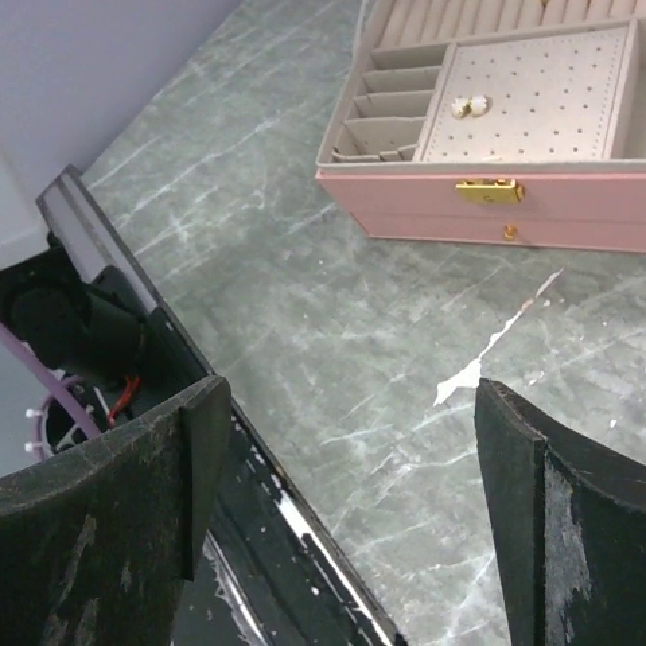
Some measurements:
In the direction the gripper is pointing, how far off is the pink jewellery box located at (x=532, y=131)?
0.202 meters from the fingertips.
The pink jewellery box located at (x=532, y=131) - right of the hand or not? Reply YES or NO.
YES.
